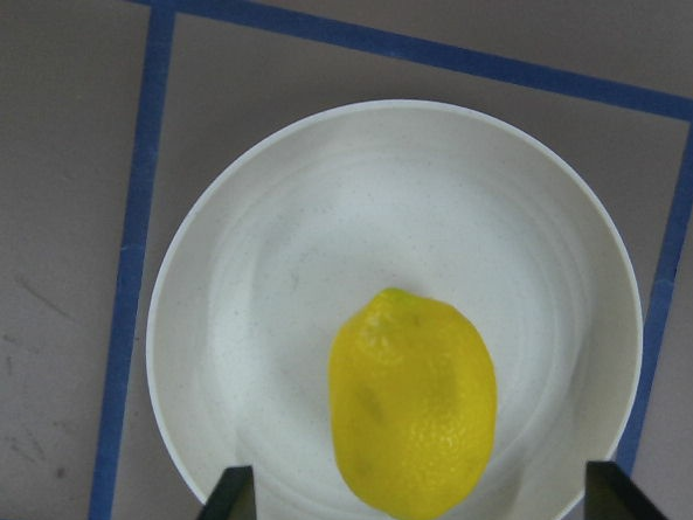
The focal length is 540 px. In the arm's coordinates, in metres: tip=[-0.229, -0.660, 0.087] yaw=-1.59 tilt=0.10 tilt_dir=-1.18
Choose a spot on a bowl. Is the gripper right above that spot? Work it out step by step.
Bowl: pixel (432, 199)
Going straight down, the gripper lands at: (408, 456)
Offset right in the image: about 0.019 m
Offset up in the image: about 0.087 m
Image right, in the arm's axes = (cos(yaw), sin(yaw)) = (cos(-1.59), sin(-1.59)) = (-0.019, -1.000)
Image up, in the arm's axes = (-sin(yaw), cos(yaw)) = (1.000, -0.019)
Move = offset right * image right + offset up * image up = 0.019 * (-0.019, -1.000) + 0.087 * (1.000, -0.019) = (0.087, -0.021) m
Target = tip + move = (-0.229, -0.660) + (0.087, -0.021) = (-0.142, -0.681) m
Distance to move = sqrt(0.087^2 + (-0.021)^2) = 0.089 m
Lined up (within 0.02 m)? 0.089 >= 0.02, so no
